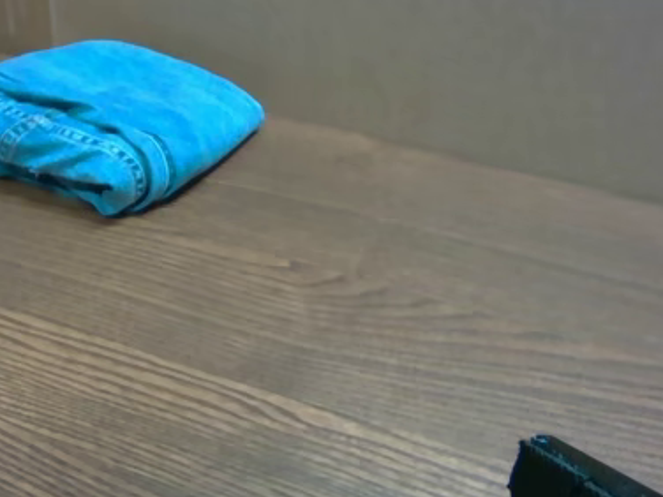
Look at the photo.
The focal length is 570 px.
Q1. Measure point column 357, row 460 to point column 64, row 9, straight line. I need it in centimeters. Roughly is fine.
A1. It comes to 58 centimeters.

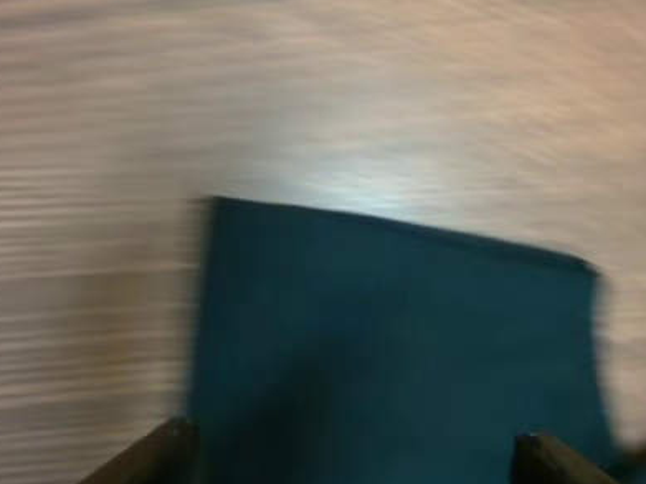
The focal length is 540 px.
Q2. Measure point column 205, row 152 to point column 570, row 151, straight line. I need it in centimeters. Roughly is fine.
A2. It comes to 15 centimeters.

